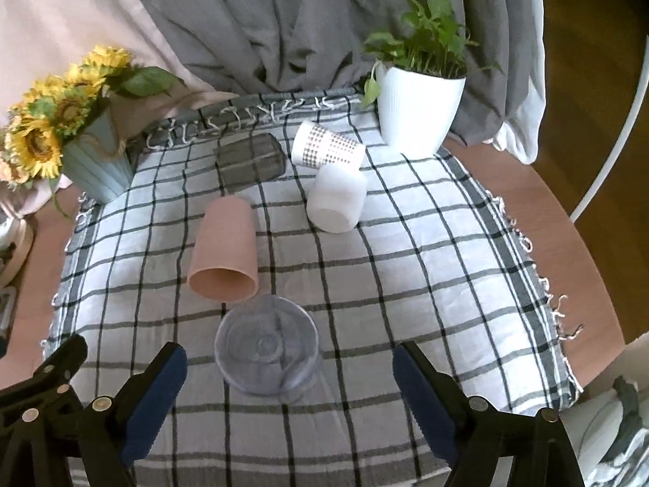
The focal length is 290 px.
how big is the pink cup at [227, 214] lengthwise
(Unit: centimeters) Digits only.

11.9

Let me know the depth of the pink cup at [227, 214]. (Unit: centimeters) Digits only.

30.8

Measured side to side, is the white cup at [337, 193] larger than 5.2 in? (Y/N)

N

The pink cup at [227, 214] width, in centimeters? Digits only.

6.7

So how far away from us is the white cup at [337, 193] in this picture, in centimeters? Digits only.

31.1

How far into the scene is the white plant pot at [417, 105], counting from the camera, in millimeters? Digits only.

327

